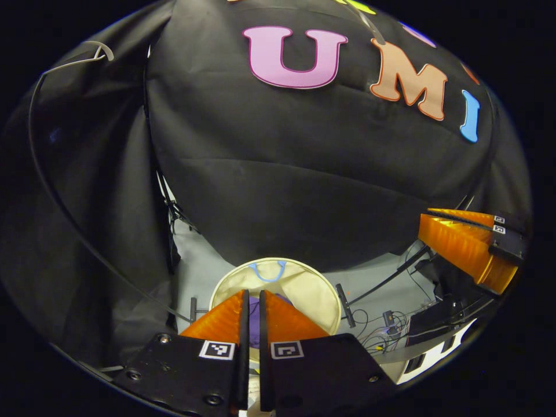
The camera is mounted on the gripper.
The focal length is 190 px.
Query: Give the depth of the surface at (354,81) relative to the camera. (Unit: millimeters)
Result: 368mm
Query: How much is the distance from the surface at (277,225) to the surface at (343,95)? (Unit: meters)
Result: 0.558m
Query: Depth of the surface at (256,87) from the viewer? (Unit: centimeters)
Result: 41.0cm
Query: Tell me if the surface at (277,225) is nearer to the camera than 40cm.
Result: no
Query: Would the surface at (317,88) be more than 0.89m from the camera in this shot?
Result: no
